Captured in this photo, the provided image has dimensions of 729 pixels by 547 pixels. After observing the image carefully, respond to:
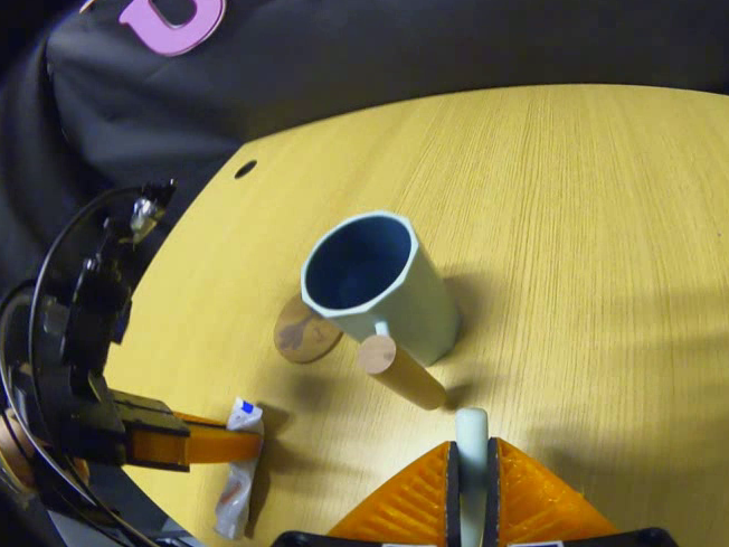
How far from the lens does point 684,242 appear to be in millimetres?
179

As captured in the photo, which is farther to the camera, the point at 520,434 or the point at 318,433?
the point at 318,433

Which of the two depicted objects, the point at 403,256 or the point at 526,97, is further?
the point at 526,97

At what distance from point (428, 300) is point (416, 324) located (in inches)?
0.65

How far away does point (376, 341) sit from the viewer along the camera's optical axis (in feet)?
0.504

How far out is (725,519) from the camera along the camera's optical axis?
0.067 metres

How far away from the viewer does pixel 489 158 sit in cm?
33.3

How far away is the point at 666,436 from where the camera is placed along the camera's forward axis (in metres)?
0.122

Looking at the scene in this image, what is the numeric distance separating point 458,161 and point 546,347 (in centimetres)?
24.4

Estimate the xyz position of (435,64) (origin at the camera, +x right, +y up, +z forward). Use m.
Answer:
(0.079, 0.365, 0.460)

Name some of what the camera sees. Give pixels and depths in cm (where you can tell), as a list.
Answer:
- white toothbrush handle [472, 439]: 11.7 cm
- pale blue wooden-handled cup [379, 288]

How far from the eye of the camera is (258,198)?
520 millimetres

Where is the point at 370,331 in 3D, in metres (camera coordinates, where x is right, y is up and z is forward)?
(0.003, -0.034, 0.184)

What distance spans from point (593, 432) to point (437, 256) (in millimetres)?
187

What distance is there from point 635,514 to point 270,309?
345 millimetres

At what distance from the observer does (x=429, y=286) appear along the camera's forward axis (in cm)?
19.2

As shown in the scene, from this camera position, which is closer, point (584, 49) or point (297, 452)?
point (297, 452)

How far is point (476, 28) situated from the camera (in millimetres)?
380
